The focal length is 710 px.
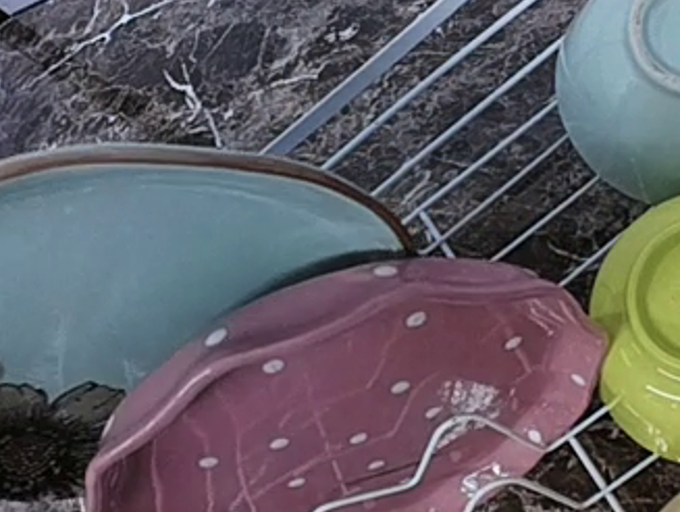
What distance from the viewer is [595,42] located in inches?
10.59

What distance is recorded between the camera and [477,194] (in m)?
0.380

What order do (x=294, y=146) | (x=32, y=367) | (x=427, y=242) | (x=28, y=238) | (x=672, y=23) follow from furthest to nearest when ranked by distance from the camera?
(x=294, y=146), (x=427, y=242), (x=672, y=23), (x=32, y=367), (x=28, y=238)

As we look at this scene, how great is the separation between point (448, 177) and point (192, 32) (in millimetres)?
313

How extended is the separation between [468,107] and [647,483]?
0.757 feet

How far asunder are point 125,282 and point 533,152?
24.7 centimetres

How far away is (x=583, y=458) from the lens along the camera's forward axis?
11.74 inches

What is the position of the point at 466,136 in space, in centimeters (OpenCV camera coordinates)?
(7.2, -6.8, 39.6)

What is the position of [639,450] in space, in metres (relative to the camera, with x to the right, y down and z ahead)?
(0.129, 0.087, 0.286)

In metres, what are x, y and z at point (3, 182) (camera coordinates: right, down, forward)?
(-0.073, -0.015, 0.143)

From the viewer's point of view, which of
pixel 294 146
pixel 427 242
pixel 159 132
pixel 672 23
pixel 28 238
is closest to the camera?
pixel 28 238

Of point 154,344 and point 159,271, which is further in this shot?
point 154,344

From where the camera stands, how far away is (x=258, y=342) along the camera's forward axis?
179mm

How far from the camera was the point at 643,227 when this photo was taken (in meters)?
0.250

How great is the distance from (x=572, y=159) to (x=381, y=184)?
0.116m

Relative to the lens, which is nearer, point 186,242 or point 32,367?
point 186,242

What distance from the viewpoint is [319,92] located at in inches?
18.71

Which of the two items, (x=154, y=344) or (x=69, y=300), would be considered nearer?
(x=69, y=300)

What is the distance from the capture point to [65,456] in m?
0.251

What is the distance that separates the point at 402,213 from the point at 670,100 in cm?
18.8

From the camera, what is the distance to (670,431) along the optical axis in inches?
8.81

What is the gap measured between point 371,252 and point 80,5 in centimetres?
69.7

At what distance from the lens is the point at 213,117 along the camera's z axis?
0.532 m
